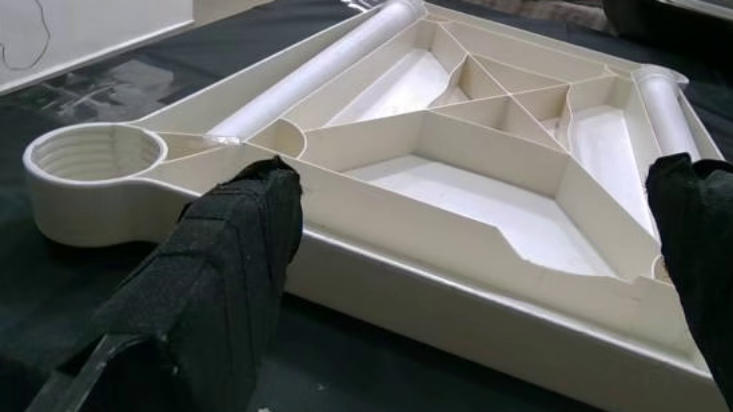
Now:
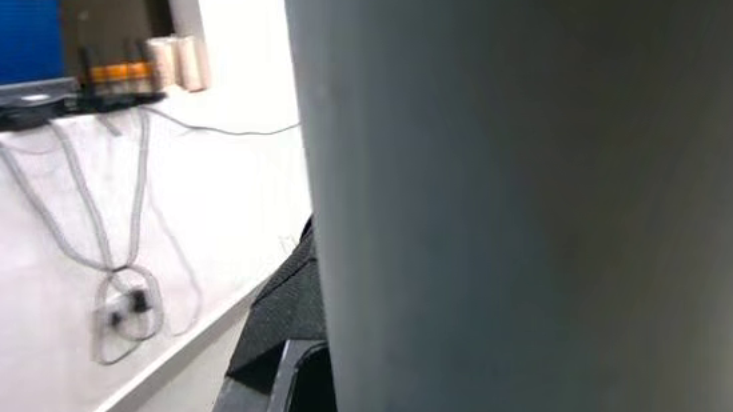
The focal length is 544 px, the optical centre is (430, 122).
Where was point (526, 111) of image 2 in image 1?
out of view
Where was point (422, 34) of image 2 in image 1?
out of view
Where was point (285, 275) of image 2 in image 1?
on the gripper
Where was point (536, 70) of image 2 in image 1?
out of view
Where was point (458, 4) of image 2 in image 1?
out of view
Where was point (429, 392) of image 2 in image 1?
out of view
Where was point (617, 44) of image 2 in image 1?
out of view
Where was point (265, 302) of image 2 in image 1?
on the gripper
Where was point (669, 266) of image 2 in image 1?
out of view
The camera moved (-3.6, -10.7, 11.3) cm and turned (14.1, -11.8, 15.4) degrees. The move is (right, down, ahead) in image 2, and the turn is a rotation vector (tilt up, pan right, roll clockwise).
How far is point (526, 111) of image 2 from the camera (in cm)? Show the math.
In image 1: out of view, so can't triangulate
Depth by eye ≈ 4.8 cm
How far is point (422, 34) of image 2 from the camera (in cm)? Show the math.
In image 1: out of view, so can't triangulate
Depth by eye ≈ 4.8 cm
